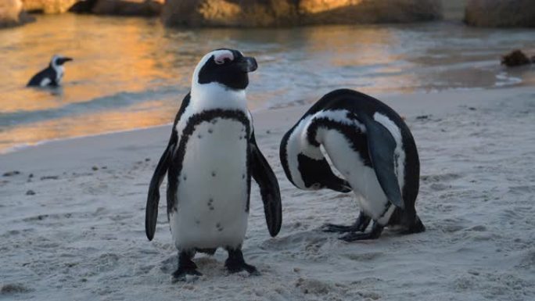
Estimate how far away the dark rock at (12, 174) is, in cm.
642.6
